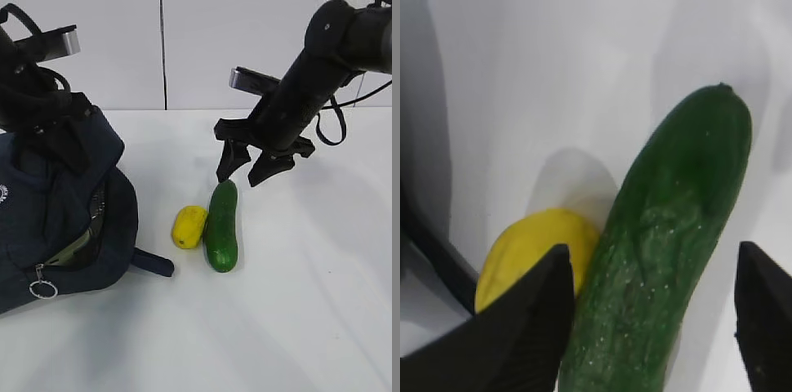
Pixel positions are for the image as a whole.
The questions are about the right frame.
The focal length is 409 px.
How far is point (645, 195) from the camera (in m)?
0.155
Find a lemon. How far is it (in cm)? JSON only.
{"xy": [523, 246], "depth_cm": 18.4}
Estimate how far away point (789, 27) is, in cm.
15.6
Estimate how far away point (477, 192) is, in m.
0.241
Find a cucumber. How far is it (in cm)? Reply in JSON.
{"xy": [670, 242], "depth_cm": 15.2}
